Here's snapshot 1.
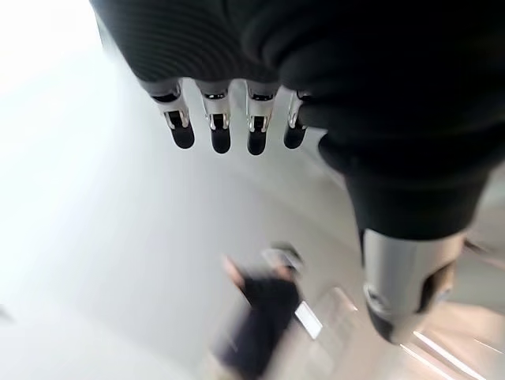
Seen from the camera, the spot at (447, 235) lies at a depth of 3.3 inches.
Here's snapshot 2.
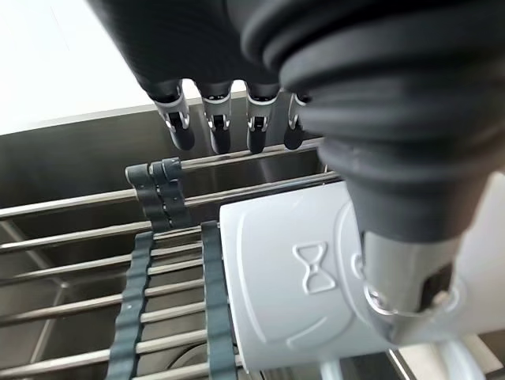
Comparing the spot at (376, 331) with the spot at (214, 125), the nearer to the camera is the spot at (376, 331).
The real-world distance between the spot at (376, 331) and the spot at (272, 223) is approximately 2.2 inches.
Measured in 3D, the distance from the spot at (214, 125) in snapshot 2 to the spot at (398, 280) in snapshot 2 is 5.8 inches.
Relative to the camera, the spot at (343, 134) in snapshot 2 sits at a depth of 2.3 inches.
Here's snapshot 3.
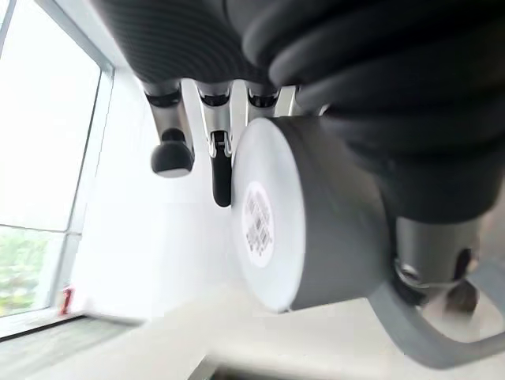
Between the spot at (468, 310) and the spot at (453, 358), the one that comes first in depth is the spot at (453, 358).
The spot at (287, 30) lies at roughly 2.2 inches from the camera.
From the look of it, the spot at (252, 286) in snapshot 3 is 4.2 inches from the camera.
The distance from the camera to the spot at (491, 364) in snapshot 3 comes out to 13.7 inches.
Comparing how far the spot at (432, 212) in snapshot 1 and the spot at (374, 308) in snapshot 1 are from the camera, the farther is the spot at (374, 308) in snapshot 1.
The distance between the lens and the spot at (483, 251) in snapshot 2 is 3.6 inches.
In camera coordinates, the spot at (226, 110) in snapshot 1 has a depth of 6.7 inches.
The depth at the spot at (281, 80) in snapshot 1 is 2.8 inches.
